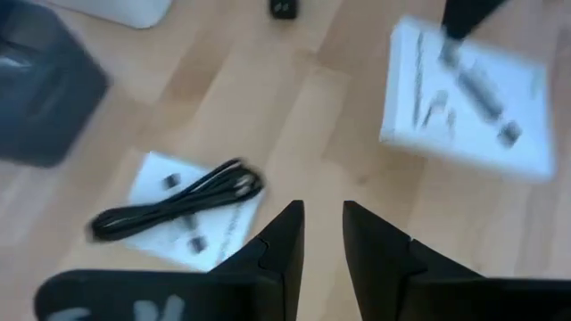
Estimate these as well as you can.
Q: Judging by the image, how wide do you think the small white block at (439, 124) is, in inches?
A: 4.4 inches
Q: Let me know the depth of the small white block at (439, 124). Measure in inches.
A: 7.0 inches
